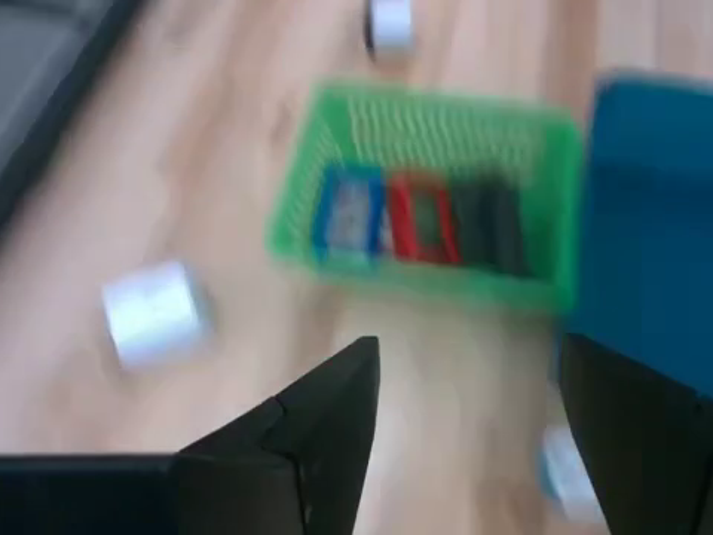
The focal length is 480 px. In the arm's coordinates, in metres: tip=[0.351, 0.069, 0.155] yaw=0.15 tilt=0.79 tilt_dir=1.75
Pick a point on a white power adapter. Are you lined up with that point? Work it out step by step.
White power adapter: pixel (155, 311)
Spot straight below the gripper: (461, 438)
Gap right in the picture ≈ -0.165 m
Gap up in the picture ≈ 0.063 m
Picture right, in the arm's axes = (cos(yaw), sin(yaw)) = (cos(0.15), sin(0.15)) = (0.989, 0.149)
Picture up, in the arm's axes = (-sin(yaw), cos(yaw)) = (-0.149, 0.989)
Move = gap right × picture right + gap up × picture up = -0.165 × (0.989, 0.149) + 0.063 × (-0.149, 0.989) = (-0.173, 0.038) m
New position = tip + move = (0.351, 0.069) + (-0.173, 0.038) = (0.178, 0.107) m
Length of the move = √((-0.173)² + 0.038²) = 0.177 m
Lined up (within 0.02 m)? 0.177 ≥ 0.02, so no
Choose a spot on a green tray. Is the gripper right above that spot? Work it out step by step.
Green tray: pixel (379, 125)
Spot straight below the gripper: (461, 438)
Gap right in the picture ≈ -0.045 m
Gap up in the picture ≈ 0.177 m
Picture right, in the arm's axes = (cos(yaw), sin(yaw)) = (cos(0.15), sin(0.15)) = (0.989, 0.149)
Picture up, in the arm's axes = (-sin(yaw), cos(yaw)) = (-0.149, 0.989)
Move = gap right × picture right + gap up × picture up = -0.045 × (0.989, 0.149) + 0.177 × (-0.149, 0.989) = (-0.071, 0.168) m
New position = tip + move = (0.351, 0.069) + (-0.071, 0.168) = (0.280, 0.237) m
Length of the move = √((-0.071)² + 0.168²) = 0.182 m
Lined up (within 0.02 m)? 0.182 ≥ 0.02, so no
